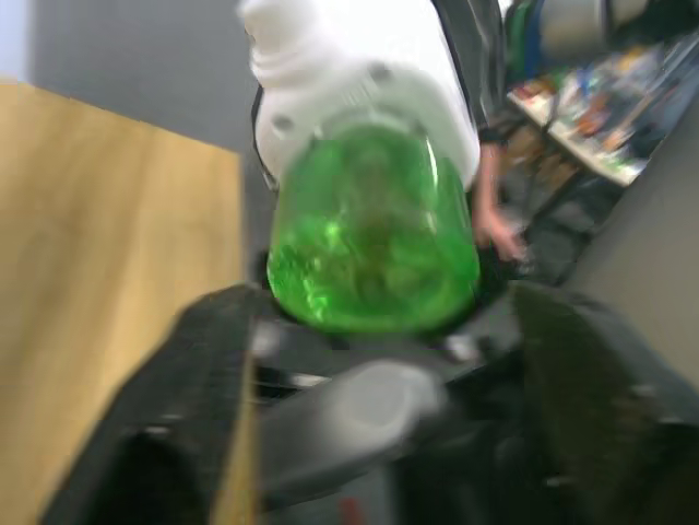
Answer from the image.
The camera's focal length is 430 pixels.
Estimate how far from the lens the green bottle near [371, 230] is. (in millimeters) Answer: The scene depth at the green bottle near [371, 230] is 89 mm.
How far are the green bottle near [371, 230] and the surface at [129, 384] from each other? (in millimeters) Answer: Straight-line distance, the green bottle near [371, 230] to the surface at [129, 384]: 51 mm.
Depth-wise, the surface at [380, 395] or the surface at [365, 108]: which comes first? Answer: The nearer to the camera, of the surface at [380, 395] and the surface at [365, 108], is the surface at [365, 108].
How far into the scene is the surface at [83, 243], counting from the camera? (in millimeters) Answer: From the viewpoint of this photo, the surface at [83, 243] is 354 mm away.
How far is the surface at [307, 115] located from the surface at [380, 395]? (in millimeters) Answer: In the real scene, the surface at [307, 115] and the surface at [380, 395] are separated by 320 mm, point to point.
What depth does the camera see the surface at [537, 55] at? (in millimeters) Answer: The surface at [537, 55] has a depth from the camera of 294 mm.
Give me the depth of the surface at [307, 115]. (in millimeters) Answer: From the viewpoint of this photo, the surface at [307, 115] is 100 mm away.
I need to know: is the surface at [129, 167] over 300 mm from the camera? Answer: Yep.
